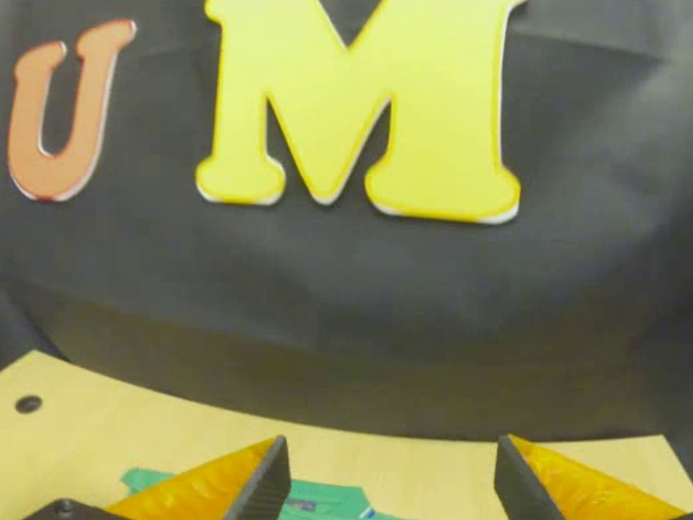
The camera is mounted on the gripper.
Question: How far is the surface at (287,511) to the surface at (87,201)?
Answer: Estimated: 19.9 in.

Question: please estimate depth for the surface at (667,99)
Answer: Depth: 11.3 in.

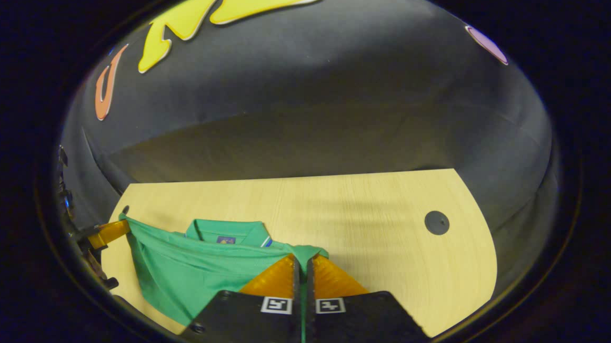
Question: How far is the surface at (439,210) to the surface at (231,118)?
Answer: Estimated: 15.7 in.

Question: please estimate depth for the surface at (220,178)
Answer: Depth: 14.1 in.

